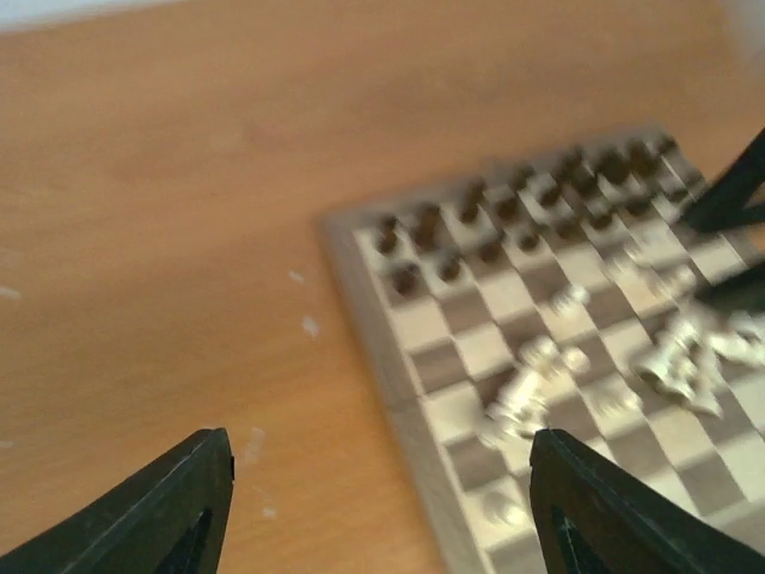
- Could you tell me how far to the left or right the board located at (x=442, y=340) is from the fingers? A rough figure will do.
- 4 cm right
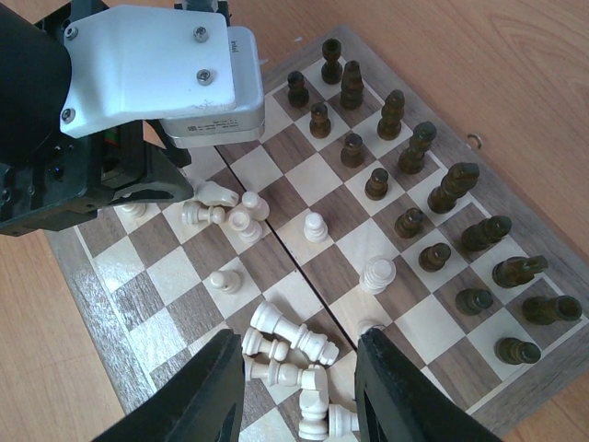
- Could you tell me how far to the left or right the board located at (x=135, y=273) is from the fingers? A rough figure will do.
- 11 cm left
